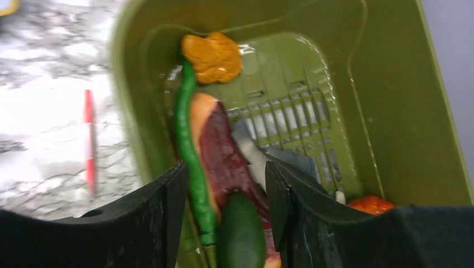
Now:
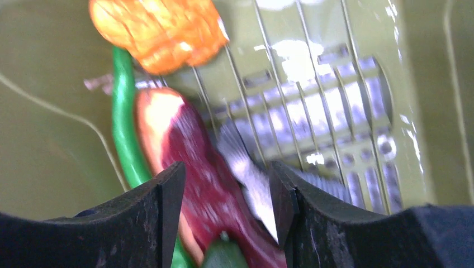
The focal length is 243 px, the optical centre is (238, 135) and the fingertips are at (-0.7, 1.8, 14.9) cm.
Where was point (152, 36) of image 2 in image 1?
[209, 60]
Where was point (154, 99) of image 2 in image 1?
[200, 97]
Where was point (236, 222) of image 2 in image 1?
[245, 183]
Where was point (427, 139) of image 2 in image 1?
[349, 134]
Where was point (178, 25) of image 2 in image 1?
[222, 57]
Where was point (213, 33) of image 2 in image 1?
[237, 65]
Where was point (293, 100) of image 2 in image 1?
[277, 109]
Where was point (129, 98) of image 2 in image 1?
[190, 94]
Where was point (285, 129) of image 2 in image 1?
[272, 125]
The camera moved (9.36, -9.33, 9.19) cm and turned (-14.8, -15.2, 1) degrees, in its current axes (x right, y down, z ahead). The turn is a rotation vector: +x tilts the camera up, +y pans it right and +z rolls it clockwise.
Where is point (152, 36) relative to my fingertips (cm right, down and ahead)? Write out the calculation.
In image 1: (209, 60)
Lens distortion: small
Corrected for the turn = (209, 60) rotated by (14.8, 15.2, -1) degrees = (273, -17)
Shift in x = 273 − 152 = 121 px
Pixels from centre = 273 − 238 = 35 px
Depth = (focal length × move right − pixels from centre × move ahead) ÷ shift = (243 × 9.36 − 35 × 9.19) ÷ 121 = (2274.48 − 321.65) ÷ 121 = 1952.83 ÷ 121 = 16.1 cm
Right of the camera ≈ -5.8 cm
Down from the camera ≈ -6.7 cm
Offset = (right, down, depth) − fingertips = (-5.8, -6.7, 16.1) − (-0.7, 1.8, 14.9) = (-5.1, -8.5, 1.2) cm
Between the fingers? no
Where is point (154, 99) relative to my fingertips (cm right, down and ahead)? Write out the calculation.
In image 1: (200, 97)
Lens distortion: small
Corrected for the turn = (200, 97) rotated by (14.8, 15.2, -1) degrees = (264, 29)
Shift in x = 264 − 154 = 110 px
Pixels from centre = 264 − 238 = 26 px
Depth = (focal length × move right − pixels from centre × move ahead) ÷ shift = (243 × 9.36 − 26 × 9.19) ÷ 110 = (2274.48 − 238.94) ÷ 110 = 2035.54 ÷ 110 = 18.5 cm
Right of the camera = (x − centre x) × depth ÷ focal length = (154 − 238) × 18.5 ÷ 243 = -6.4 cm
Down from the camera = (y − centre y) × depth ÷ focal length = (99 − 135) × 18.5 ÷ 243 = -2.7 cm
Offset = (right, down, depth) − fingertips = (-6.4, -2.7, 18.5) − (-0.7, 1.8, 14.9) = (-5.7, -4.5, 3.6) cm
Between the fingers? no
